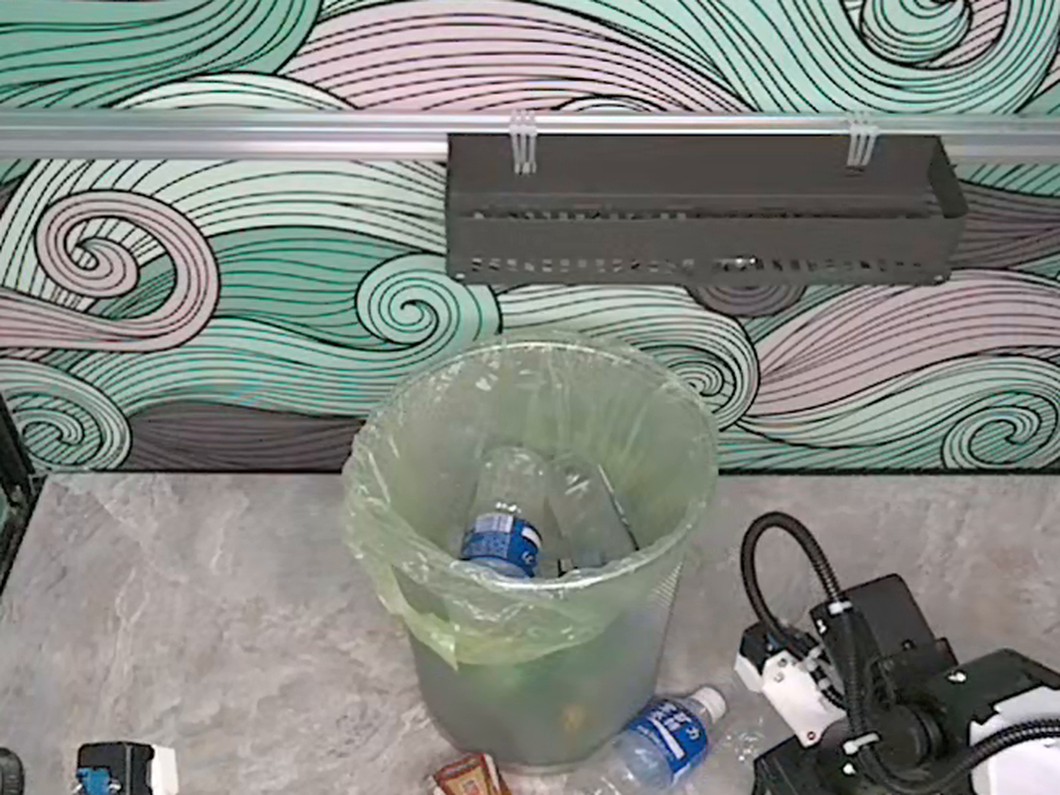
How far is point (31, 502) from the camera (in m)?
1.230
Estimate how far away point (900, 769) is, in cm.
67.1
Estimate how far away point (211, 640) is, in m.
1.101
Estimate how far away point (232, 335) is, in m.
1.150
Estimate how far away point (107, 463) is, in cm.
126.3
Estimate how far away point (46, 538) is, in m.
1.187
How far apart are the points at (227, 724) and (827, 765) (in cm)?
53.1
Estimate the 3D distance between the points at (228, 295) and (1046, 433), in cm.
84.6
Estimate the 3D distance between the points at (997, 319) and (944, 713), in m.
0.623
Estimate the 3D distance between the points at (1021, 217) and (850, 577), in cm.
36.0
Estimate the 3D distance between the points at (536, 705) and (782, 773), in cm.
21.8
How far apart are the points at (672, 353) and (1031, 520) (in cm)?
40.5
